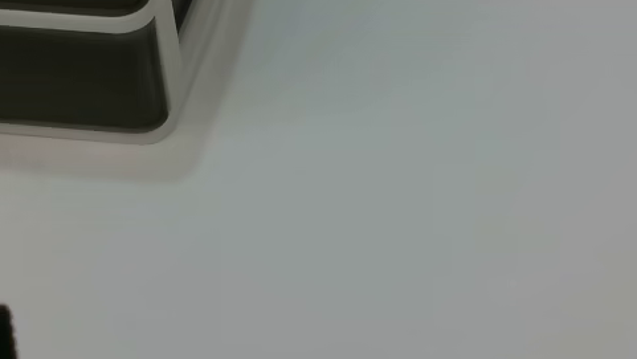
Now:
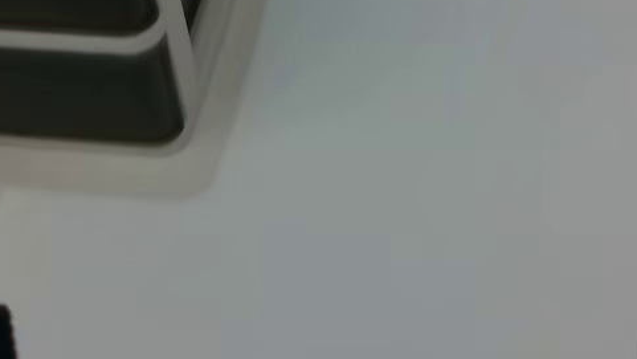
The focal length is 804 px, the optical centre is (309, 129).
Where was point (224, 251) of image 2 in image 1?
[202, 234]
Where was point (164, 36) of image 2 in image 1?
[153, 21]
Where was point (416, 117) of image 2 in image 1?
[392, 119]
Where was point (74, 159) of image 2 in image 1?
[58, 148]
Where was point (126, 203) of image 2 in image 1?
[107, 189]
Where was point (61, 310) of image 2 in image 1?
[38, 286]
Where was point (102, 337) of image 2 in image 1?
[78, 311]
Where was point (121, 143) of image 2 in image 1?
[104, 134]
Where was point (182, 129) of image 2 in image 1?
[166, 117]
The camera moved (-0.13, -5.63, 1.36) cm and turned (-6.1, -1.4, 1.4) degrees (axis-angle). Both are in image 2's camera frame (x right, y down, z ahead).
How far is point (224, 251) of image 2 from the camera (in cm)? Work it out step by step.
Same point in image 1: (202, 234)
Lens distortion: small
Without the rotation = (202, 234) rotated by (6.1, 1.4, -1.4) degrees = (224, 150)
Shift in y = 150 - 251 = -101 px
Pixels from centre = 150 - 129 = 21 px
Depth = (focal length * move down - pixels from centre * move ahead) / shift = (804 * (-5.63) - 21 * 1.36) / (-101) = (-4526.52 - 28.56) / (-101) = -4555.08 / (-101) = 45.1 cm
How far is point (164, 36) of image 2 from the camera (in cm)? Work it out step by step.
Same point in image 1: (153, 21)
Lens distortion: small
Without the rotation = (153, 21) rotated by (6.1, 1.4, -1.4) degrees = (167, -63)
Shift in y = -63 - 36 = -99 px
Pixels from centre = -63 - 129 = -192 px
Depth = (focal length * move down - pixels from centre * move ahead) / shift = (804 * (-5.63) - (-192) * 1.36) / (-99) = (-4526.52 - (-261.12)) / (-99) = -4265.4 / (-99) = 43.1 cm
